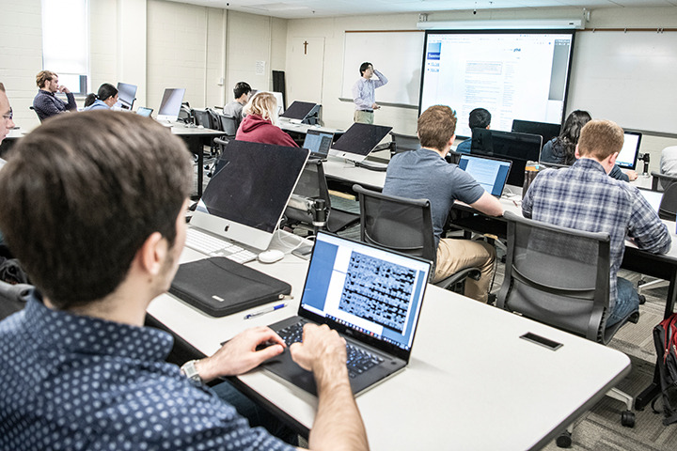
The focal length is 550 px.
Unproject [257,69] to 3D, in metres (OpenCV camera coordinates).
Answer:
(-1.61, -3.10, 10.92)

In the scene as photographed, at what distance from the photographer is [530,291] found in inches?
90.3

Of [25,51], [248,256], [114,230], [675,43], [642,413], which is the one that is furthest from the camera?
[25,51]

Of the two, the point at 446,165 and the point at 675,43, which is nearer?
the point at 446,165

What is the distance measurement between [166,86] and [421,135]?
7.83 m

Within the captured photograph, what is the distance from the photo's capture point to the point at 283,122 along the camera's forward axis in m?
7.82

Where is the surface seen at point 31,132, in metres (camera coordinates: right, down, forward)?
(-0.37, -0.11, 0.66)

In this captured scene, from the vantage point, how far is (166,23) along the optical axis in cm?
937

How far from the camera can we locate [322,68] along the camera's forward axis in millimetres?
10656

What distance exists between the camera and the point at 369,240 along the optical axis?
2.70 metres

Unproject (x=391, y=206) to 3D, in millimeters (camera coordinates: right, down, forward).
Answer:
(242, -88, 2506)

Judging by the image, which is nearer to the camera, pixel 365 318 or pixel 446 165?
pixel 365 318

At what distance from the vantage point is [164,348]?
2.36ft

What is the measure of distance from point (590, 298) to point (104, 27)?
28.6ft

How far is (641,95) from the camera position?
22.5 feet

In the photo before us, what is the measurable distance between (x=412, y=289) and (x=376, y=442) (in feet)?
1.19

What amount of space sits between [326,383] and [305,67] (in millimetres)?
10594

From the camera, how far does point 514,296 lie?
2367mm

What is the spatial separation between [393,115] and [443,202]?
7.13 metres

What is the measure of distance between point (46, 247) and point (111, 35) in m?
9.33

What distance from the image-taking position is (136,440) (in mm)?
623

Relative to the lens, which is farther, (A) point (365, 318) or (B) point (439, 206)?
(B) point (439, 206)

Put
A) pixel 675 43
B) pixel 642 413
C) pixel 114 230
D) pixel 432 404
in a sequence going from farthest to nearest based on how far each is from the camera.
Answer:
1. pixel 675 43
2. pixel 642 413
3. pixel 432 404
4. pixel 114 230
